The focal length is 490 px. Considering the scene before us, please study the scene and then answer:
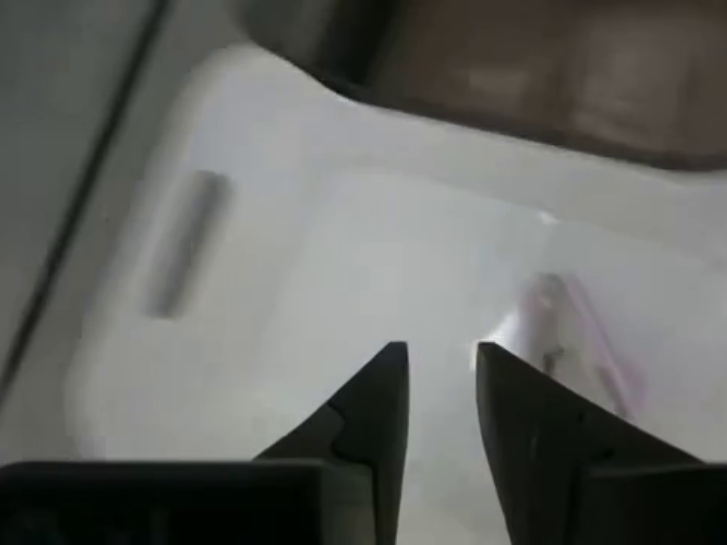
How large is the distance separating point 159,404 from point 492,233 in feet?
0.455

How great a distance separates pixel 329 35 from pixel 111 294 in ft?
0.460

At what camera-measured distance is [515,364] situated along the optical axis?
0.090 meters

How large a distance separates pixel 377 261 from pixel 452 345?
1.90 inches

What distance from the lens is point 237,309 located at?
0.209 m

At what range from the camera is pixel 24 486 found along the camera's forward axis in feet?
0.121

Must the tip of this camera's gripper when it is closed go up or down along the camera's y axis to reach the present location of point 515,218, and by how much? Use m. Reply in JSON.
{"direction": "up", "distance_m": 0.041}

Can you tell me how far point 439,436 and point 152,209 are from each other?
133 mm

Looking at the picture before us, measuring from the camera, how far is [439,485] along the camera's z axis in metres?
0.184

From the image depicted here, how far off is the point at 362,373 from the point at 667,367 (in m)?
0.128

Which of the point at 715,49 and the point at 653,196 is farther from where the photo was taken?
the point at 715,49

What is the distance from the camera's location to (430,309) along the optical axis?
0.650ft

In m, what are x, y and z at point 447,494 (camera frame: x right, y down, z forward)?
(0.032, 0.084, 0.182)

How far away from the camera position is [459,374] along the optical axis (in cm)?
18.9

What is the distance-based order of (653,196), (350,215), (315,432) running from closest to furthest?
(315,432)
(653,196)
(350,215)

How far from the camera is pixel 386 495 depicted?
0.063 m

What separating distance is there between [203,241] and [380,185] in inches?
3.05

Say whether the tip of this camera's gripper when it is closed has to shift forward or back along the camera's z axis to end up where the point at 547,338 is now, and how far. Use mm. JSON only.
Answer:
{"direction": "forward", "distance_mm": 69}

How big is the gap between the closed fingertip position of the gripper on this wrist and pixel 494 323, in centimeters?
8.5

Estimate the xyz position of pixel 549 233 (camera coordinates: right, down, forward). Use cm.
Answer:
(7.1, -1.5, 18.3)

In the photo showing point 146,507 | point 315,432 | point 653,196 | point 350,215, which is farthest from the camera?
point 350,215

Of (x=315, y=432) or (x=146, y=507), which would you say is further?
(x=315, y=432)

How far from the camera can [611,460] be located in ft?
0.183

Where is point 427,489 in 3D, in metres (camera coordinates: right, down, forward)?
(0.025, 0.083, 0.186)

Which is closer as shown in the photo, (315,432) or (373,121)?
(315,432)

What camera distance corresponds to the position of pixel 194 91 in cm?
16.6

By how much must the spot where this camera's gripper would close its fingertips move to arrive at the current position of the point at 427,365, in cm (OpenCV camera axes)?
(0.8, 1.7, 8.7)
